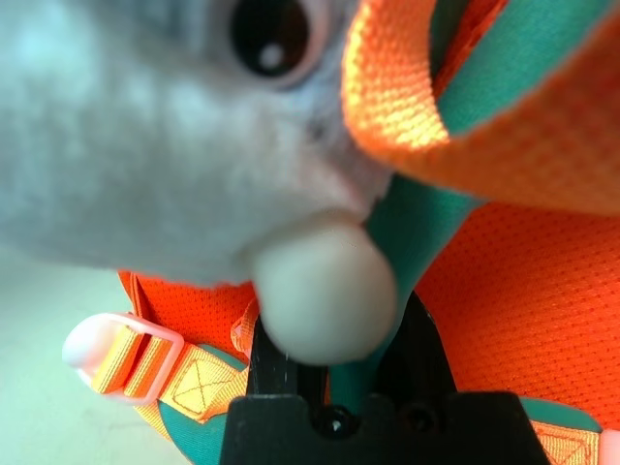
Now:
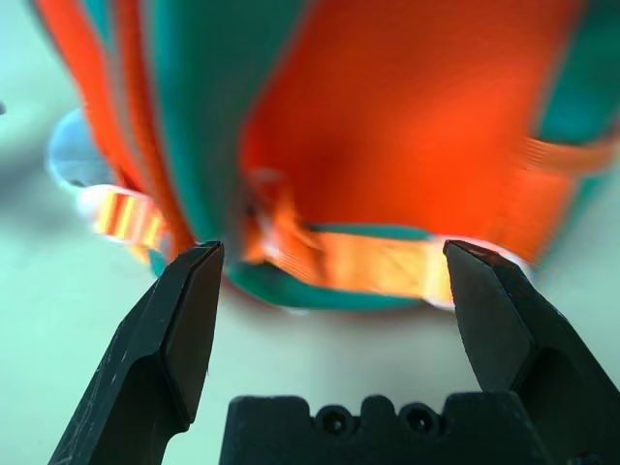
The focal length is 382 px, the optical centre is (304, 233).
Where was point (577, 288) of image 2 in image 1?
out of view
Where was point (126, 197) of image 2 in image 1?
[148, 325]
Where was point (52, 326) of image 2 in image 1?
out of view
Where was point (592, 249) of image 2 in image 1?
out of view
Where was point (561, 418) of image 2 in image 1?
on the gripper
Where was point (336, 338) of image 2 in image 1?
out of view
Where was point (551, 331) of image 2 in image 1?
on the gripper
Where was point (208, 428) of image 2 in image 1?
out of view
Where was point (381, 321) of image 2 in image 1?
out of view
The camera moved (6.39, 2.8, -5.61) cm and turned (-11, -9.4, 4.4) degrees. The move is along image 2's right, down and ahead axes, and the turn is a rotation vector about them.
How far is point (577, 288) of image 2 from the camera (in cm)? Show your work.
In image 1: out of view, so can't triangulate
Depth ≈ 22.3 cm
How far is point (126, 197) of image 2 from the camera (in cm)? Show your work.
In image 1: (148, 325)
Lens distortion: small
Without the rotation = (148, 325) rotated by (11, 9.4, -4.4) degrees = (225, 256)
Shift in x = 225 − 126 = 99 px
Pixels from centre = 225 − 304 = -79 px
Depth = (focal length × move right − pixels from centre × move ahead) / shift = (382 × 6.39 − (-79) × (-5.61)) / 99 = (2440.98 − 443.19) / 99 = 1997.79 / 99 = 20.2 cm
